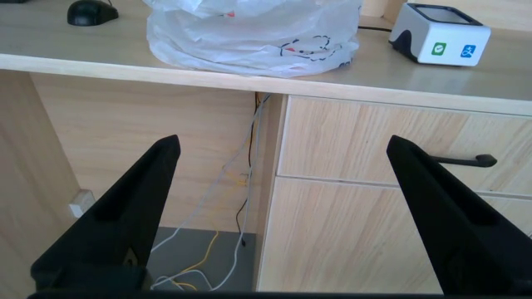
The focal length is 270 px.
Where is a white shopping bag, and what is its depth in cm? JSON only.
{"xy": [248, 33], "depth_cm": 26.4}
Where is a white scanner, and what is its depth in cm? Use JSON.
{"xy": [440, 35], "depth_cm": 36.6}
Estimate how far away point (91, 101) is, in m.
0.82
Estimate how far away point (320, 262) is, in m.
0.52
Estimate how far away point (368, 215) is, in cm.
44.4
